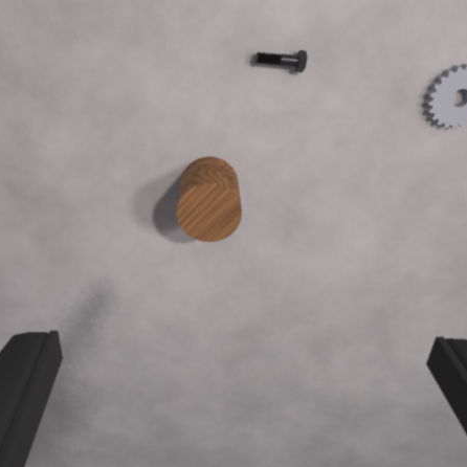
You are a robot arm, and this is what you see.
is it lined up with the bolt within 0.8in or not
No.
Could you work out how far sideways the hand must move to line up with the cylinder in inches?
0.1 to the left
Per the end effector's camera, does it need to go up or down to point at the surface at (412,52)?
up
What distance along the pointing axis separates the jaws from the bolt in inches? Just the number.
10.7
How much approach distance remains between the fingertips and the cylinder in inches? Just the number.
9.0
is the surface at (412,52) more right than the gripper fingers
Yes.
In the approach direction, what's the distance between the fingertips and the surface at (412,52) in inches? Just the number.
11.0
